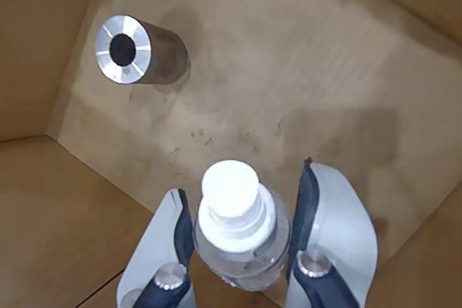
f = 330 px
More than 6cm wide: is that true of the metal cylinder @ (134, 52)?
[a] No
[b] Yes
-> a
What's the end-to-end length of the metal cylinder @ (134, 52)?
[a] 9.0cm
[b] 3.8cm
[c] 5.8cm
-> c
